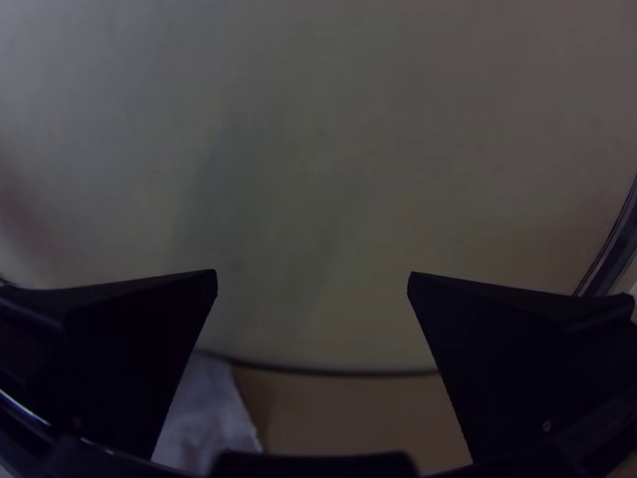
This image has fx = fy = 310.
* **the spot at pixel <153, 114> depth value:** 21 centimetres
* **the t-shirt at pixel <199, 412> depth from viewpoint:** 32 centimetres
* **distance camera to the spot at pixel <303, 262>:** 30 centimetres
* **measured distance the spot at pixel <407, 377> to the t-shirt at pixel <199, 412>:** 29 centimetres
